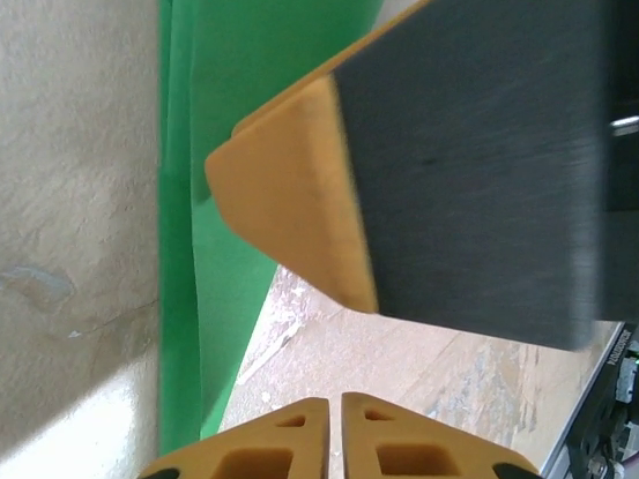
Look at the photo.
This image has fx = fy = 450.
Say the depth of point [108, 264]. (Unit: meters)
Approximately 0.103m
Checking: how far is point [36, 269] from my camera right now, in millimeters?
Approximately 94mm
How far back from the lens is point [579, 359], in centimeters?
Approximately 31.8cm
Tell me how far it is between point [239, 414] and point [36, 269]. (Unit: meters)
Approximately 0.068m
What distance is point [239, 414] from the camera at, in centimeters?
Approximately 13.0cm
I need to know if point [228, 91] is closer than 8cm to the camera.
No
